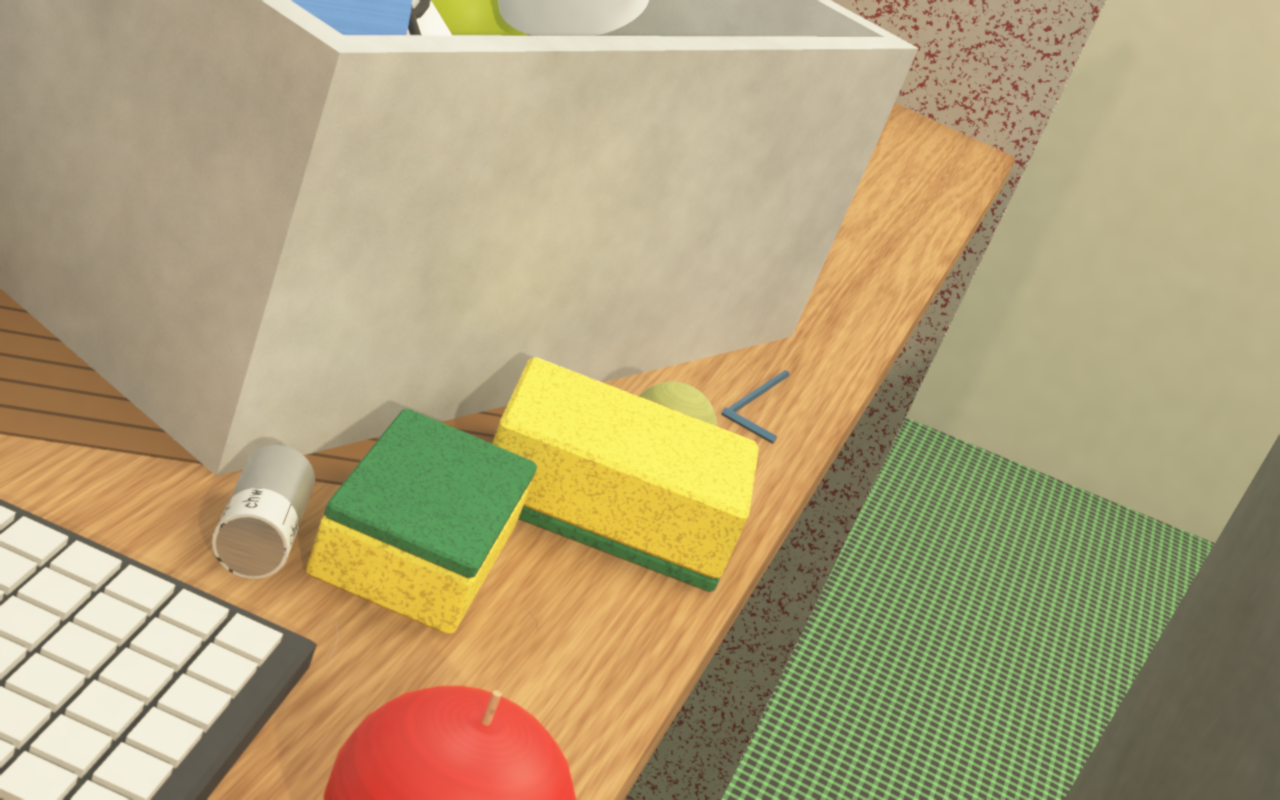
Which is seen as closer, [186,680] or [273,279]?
[186,680]

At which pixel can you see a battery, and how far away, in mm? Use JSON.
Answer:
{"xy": [264, 512], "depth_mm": 611}

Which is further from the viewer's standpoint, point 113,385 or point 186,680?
point 113,385

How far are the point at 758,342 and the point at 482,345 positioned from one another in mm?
237

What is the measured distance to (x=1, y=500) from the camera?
58.6cm

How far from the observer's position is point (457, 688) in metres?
0.505

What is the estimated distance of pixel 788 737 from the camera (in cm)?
235.1

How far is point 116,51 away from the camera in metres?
0.663

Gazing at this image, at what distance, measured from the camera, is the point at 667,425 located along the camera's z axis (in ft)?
2.441

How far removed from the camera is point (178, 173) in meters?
0.653

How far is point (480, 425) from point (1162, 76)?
8.394ft

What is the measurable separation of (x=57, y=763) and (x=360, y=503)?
161mm

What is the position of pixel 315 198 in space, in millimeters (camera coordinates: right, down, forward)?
(-112, -70, 625)

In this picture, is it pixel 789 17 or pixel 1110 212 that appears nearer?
pixel 789 17

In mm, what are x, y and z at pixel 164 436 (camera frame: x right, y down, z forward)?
(-179, 14, 678)

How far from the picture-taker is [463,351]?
746 millimetres

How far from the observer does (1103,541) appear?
10.586 feet

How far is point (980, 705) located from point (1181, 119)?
1.141 m
